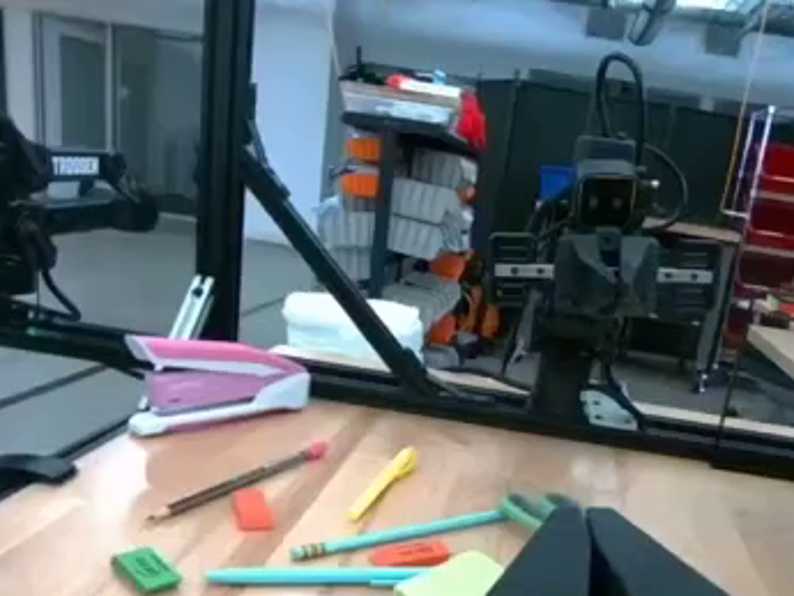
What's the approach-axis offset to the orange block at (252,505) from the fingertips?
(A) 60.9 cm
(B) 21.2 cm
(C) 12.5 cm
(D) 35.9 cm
D
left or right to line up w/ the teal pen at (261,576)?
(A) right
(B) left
B
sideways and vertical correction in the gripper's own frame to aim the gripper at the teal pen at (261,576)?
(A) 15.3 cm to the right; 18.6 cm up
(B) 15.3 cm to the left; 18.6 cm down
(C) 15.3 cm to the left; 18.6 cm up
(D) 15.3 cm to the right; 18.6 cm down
B
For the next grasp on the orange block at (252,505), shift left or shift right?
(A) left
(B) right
A
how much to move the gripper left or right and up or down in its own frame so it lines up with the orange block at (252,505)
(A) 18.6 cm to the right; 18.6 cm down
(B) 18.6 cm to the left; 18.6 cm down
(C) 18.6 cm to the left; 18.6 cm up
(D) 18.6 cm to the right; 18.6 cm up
B
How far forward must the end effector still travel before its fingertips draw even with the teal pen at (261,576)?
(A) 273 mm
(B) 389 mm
A
